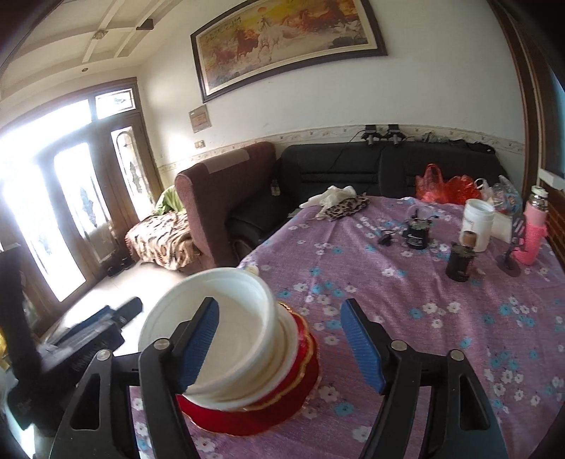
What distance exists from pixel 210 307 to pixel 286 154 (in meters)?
1.78

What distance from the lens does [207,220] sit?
55.13 inches

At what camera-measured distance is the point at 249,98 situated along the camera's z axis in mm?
1748

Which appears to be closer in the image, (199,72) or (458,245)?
(458,245)

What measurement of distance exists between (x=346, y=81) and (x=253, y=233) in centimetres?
140.8

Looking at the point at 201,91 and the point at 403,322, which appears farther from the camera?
the point at 201,91

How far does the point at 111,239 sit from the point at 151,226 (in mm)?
948

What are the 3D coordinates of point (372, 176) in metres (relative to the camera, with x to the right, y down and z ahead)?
(0.657, -0.474, 1.377)

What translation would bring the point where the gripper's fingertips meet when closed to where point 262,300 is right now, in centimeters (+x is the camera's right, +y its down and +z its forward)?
(-1.7, 1.8, 7.3)

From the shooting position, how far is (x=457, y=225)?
17.88 inches

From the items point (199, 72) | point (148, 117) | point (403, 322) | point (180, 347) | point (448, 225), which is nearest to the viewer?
point (180, 347)

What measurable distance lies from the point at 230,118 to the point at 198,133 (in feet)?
1.78

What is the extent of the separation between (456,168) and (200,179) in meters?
1.70

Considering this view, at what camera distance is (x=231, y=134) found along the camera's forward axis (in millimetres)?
2071

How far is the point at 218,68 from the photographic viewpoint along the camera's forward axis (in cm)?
165.4

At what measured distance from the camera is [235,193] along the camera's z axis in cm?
155.2

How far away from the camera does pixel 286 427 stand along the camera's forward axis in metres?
0.19

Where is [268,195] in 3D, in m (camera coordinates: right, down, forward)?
(-0.082, -0.380, 1.684)

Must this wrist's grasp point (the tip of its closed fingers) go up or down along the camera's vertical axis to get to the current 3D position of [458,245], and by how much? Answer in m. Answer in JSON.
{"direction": "up", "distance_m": 0.033}

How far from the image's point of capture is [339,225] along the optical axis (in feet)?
1.97

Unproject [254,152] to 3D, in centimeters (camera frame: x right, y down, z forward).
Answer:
(-20.0, -75.4, 167.7)

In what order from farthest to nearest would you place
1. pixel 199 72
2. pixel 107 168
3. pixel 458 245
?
pixel 107 168, pixel 199 72, pixel 458 245

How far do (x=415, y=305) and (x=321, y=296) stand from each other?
174mm

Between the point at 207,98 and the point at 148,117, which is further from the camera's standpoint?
the point at 148,117

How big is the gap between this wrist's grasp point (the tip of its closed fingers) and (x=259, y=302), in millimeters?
91

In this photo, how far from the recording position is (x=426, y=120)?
1.16 m

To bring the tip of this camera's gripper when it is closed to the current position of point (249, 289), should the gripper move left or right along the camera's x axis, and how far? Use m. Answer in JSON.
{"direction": "left", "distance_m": 0.033}
